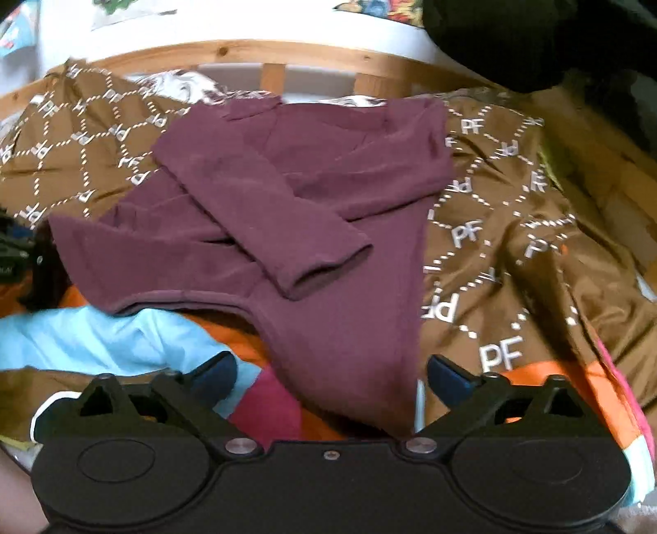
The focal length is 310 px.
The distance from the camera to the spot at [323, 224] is 10 inches.
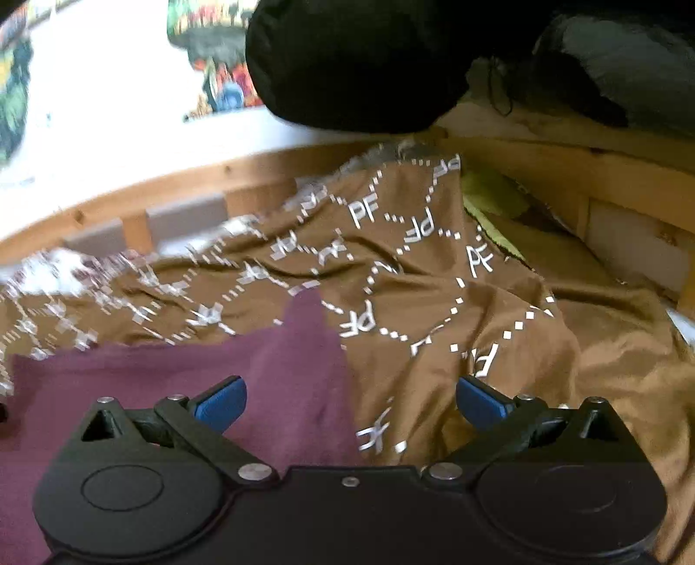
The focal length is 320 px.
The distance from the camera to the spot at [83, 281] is 15 inches.
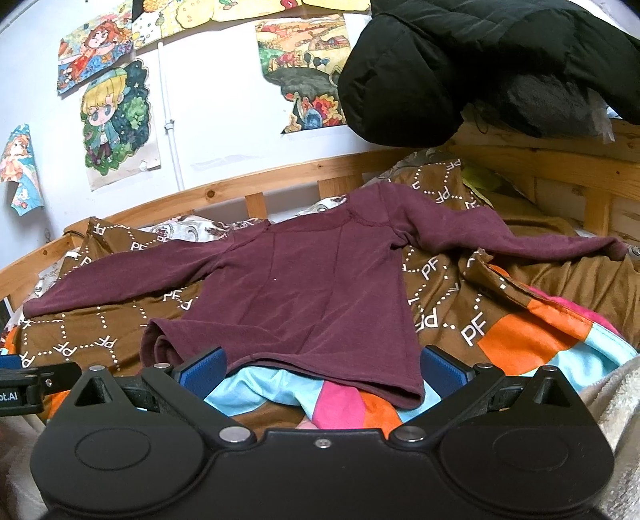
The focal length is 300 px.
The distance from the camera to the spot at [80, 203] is 26 inches.
